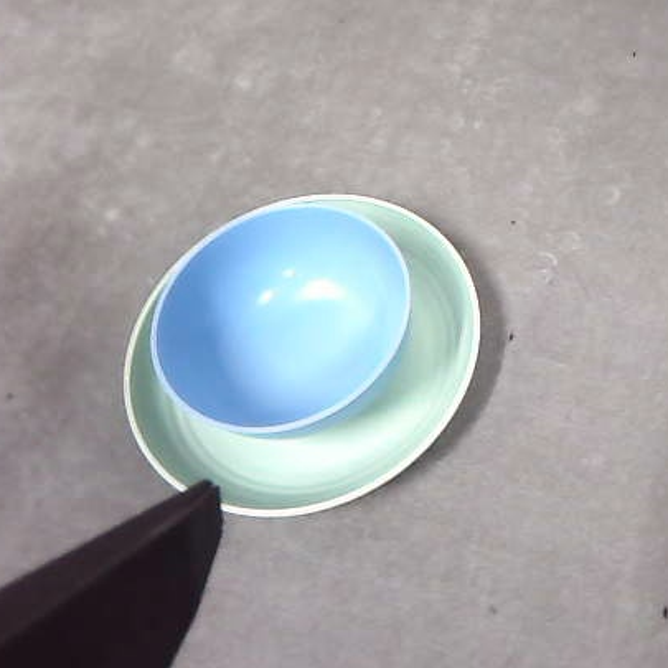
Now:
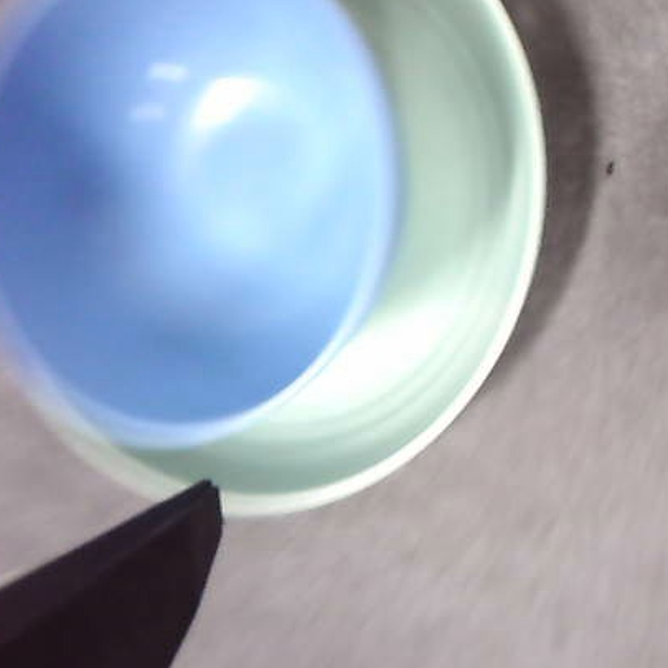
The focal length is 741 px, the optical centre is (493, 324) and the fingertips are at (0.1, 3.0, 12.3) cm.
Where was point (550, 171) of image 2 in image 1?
[481, 333]
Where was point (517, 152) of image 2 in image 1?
[463, 321]
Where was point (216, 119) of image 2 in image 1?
[301, 305]
